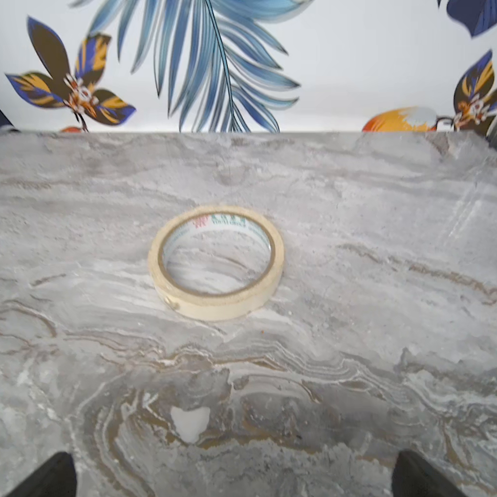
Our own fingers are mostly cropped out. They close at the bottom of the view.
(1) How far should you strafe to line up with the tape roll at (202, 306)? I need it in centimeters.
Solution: 2.5 centimeters left.
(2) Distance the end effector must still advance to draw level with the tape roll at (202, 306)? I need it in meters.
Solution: Approx. 0.118 meters.
